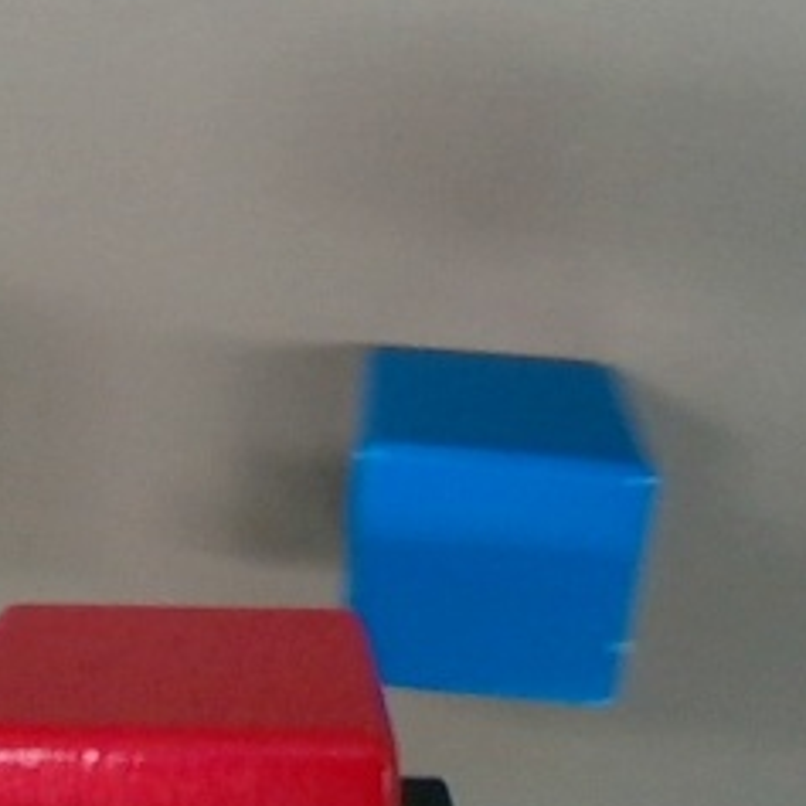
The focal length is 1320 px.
What does the small solid blue cube measure across?
A. 110mm B. 75mm C. 163mm D. 50mm
D

I'd like to know the distance between the small solid blue cube @ (501, 505) and the red block @ (154, 794).
A. 60mm B. 103mm
B

From this vantage point, how far off is the small solid blue cube?
A. 474mm B. 223mm C. 105mm
B

